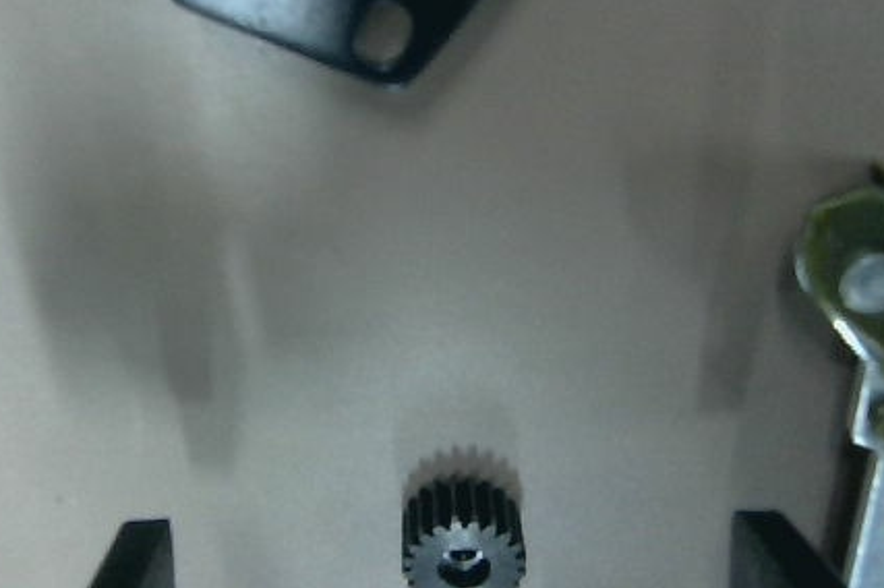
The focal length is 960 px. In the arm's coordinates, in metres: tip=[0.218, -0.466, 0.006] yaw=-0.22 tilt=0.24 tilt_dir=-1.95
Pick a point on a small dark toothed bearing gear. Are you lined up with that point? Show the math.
Small dark toothed bearing gear: pixel (464, 560)
Going straight down, the gripper lands at: (445, 524)
Offset right in the picture ≈ 0.004 m
Offset up in the picture ≈ -0.009 m
Picture right, in the arm's axes = (cos(yaw), sin(yaw)) = (cos(-0.22), sin(-0.22)) = (0.976, -0.218)
Picture up, in the arm's axes = (-sin(yaw), cos(yaw)) = (0.218, 0.976)
Move = offset right × picture right + offset up × picture up = 0.004 × (0.976, -0.218) + (-0.009) × (0.218, 0.976) = (0.002, -0.010) m
Target = tip + move = (0.218, -0.466) + (0.002, -0.010) = (0.220, -0.476) m
Distance to move = √(0.002² + (-0.010)²) = 0.010 m
Lined up (within 0.02 m)? 0.010 < 0.02, so yes
